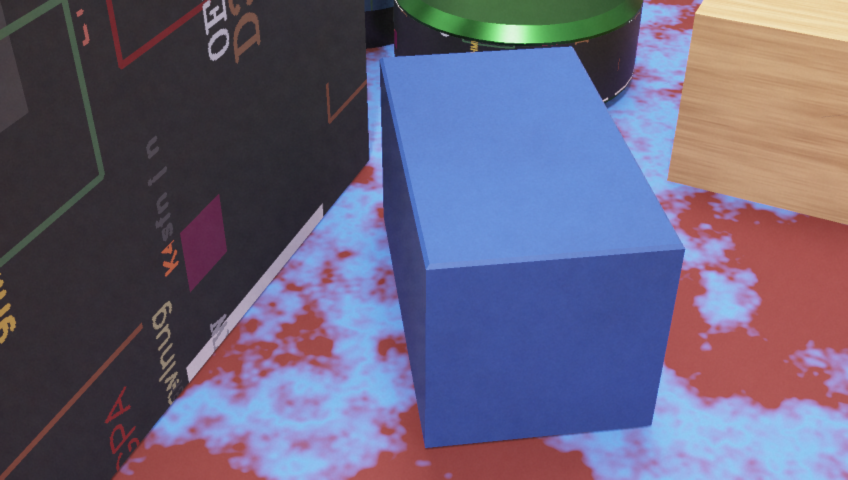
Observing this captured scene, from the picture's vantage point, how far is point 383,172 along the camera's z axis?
28.6 centimetres

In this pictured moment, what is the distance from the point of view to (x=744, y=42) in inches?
11.09

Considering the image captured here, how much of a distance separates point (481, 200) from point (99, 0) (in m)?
0.08

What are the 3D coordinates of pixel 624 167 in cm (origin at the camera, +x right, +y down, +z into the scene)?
(4.4, -1.6, 22.6)

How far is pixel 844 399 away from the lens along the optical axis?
0.793 ft

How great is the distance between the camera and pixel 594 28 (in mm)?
326

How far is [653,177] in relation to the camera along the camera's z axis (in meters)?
0.32

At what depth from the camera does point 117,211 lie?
0.661ft

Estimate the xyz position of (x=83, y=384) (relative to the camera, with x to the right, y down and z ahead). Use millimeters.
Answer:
(-67, 28, 203)

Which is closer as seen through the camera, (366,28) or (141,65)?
(141,65)

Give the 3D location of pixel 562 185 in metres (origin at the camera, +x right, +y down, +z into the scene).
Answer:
(0.029, -0.012, 0.221)

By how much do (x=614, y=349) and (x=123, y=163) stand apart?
0.349ft

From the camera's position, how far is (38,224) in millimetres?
180

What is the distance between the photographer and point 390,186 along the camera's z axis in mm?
266

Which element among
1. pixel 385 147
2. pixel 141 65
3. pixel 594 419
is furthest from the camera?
pixel 385 147

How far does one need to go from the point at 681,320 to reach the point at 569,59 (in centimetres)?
7.3

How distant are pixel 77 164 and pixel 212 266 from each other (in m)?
0.06

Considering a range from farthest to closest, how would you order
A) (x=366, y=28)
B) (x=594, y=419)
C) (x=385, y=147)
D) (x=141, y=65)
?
1. (x=366, y=28)
2. (x=385, y=147)
3. (x=594, y=419)
4. (x=141, y=65)

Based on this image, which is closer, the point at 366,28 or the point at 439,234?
the point at 439,234

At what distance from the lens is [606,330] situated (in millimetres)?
214

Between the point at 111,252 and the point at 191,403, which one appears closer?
the point at 111,252

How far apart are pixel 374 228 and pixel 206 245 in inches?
2.68
